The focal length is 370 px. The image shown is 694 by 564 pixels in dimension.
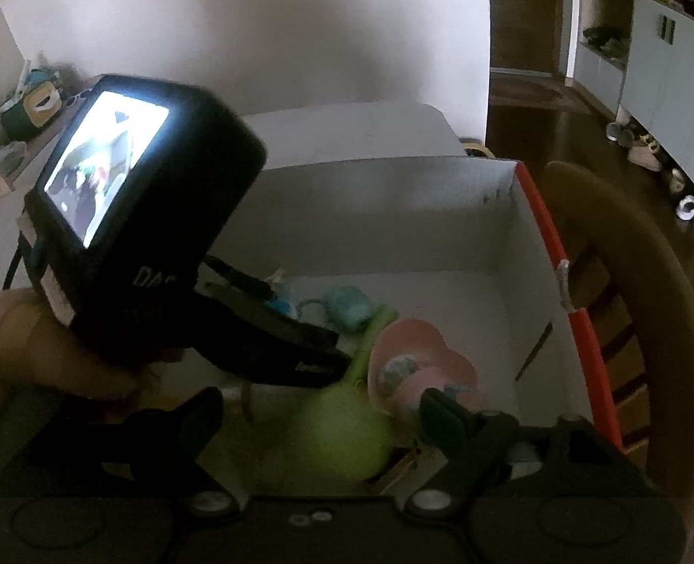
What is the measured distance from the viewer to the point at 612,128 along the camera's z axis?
5.131ft

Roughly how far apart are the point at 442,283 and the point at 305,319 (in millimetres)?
101

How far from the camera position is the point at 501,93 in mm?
1875

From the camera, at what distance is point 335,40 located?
885 mm

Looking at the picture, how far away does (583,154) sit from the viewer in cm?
151.8

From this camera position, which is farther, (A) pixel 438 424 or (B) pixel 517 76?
(B) pixel 517 76

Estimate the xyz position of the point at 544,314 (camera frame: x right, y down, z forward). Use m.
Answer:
(0.098, 0.014, 0.167)

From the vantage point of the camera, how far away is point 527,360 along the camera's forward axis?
0.192m

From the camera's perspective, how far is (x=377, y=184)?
0.720 feet

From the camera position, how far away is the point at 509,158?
152.4 centimetres

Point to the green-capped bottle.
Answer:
[345, 440]

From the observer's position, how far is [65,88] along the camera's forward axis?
32.75 inches

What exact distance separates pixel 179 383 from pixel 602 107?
2.534 meters

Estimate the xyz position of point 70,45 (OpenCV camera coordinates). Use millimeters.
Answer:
(-852, -783, 762)

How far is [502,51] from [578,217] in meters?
2.303

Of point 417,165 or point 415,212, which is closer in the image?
point 417,165

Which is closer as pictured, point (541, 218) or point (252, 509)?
point (252, 509)

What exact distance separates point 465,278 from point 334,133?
25.4cm
